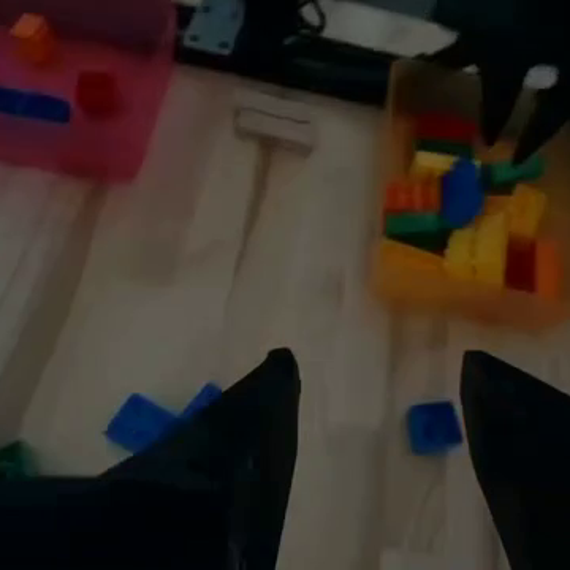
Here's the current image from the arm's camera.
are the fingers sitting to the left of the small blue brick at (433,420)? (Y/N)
Y
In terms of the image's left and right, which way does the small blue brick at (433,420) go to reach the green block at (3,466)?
left
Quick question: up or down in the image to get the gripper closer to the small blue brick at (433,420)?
down
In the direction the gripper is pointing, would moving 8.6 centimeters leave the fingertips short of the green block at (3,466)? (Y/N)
Y
